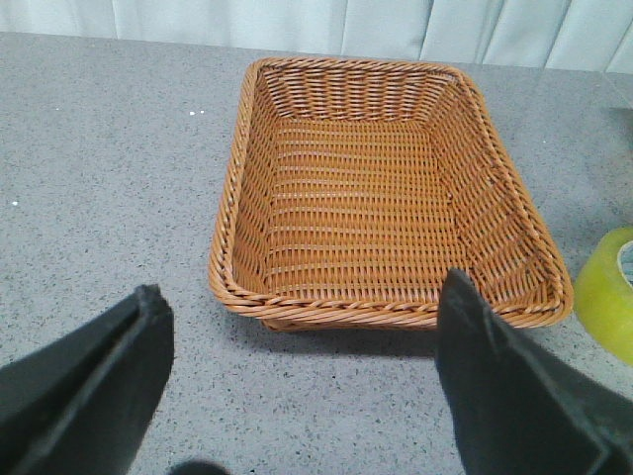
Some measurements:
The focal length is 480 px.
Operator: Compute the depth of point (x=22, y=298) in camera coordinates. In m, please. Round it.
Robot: 0.36 meters
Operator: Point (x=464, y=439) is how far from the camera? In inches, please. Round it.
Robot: 4 inches
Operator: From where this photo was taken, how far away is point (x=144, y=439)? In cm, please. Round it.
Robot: 29 centimeters
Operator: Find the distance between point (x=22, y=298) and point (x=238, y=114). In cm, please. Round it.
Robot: 23 centimeters
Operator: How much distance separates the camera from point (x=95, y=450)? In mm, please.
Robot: 79 millimeters
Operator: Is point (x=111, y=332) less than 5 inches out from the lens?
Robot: yes
